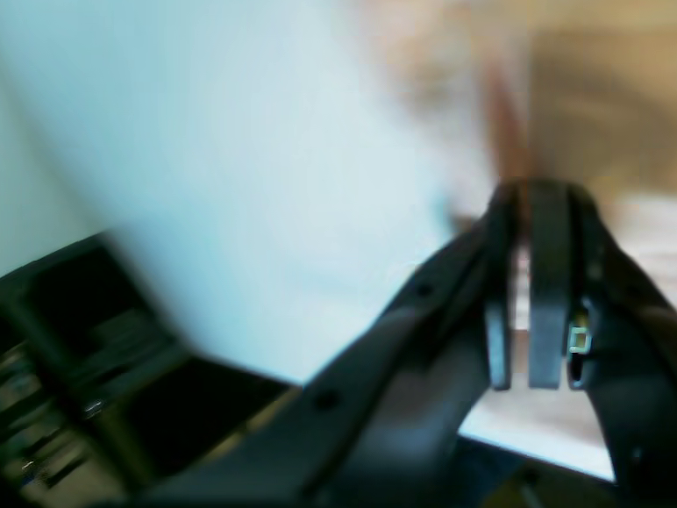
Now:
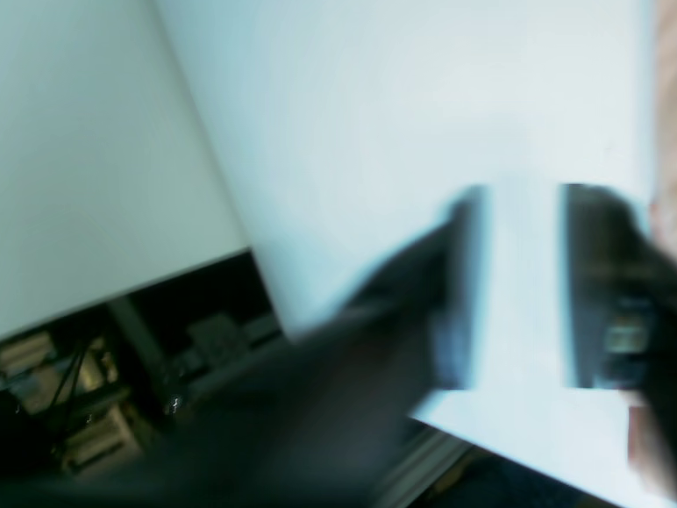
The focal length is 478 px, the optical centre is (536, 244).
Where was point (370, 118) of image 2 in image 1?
[166, 49]
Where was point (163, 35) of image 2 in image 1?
out of view
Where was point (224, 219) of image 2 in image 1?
[78, 200]
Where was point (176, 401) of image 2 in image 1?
[97, 405]
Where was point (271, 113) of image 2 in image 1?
[84, 66]
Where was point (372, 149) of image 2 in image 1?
[181, 88]
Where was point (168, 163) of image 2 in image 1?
out of view
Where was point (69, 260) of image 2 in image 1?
out of view
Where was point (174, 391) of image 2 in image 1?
[94, 395]
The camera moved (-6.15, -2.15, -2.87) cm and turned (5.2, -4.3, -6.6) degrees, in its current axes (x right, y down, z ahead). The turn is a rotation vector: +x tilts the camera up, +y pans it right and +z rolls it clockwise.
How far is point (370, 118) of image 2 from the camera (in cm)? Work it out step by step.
In image 1: (166, 49)
Lens distortion: small
With the camera's turn undone = (166, 49) rotated by (-5.2, 4.3, 6.6) degrees = (251, 71)
Parallax in x = 251 − 370 = -119 px
Pixels from centre = 251 − 536 = -285 px
Depth = (focal length × move right − pixels from centre × move ahead) ÷ parallax = (478 × (-6.15) − (-285) × (-2.87)) ÷ (-119) = (-2939.7 − 817.95) ÷ (-119) = -3757.65 ÷ (-119) = 31.6 cm
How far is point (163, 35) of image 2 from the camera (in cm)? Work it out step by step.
In image 1: out of view, so can't triangulate
Depth by eye ≈ 47.6 cm
